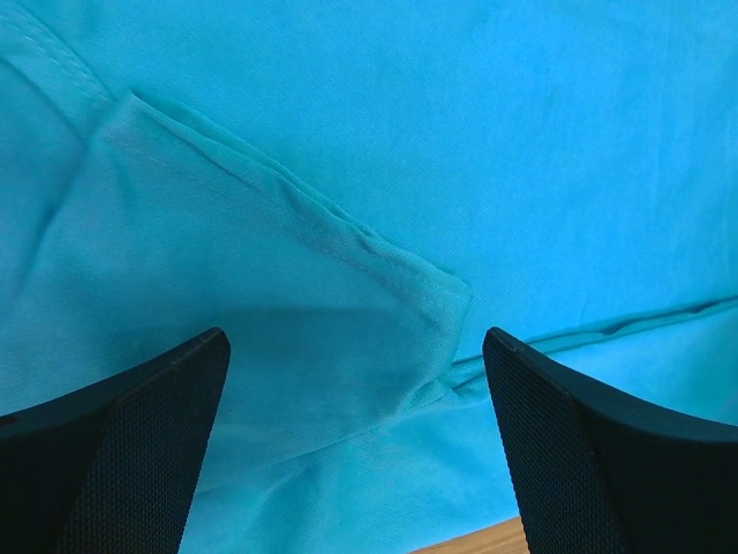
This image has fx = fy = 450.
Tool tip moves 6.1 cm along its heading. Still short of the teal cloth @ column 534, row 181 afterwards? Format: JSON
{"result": true}
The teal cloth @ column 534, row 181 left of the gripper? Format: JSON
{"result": false}
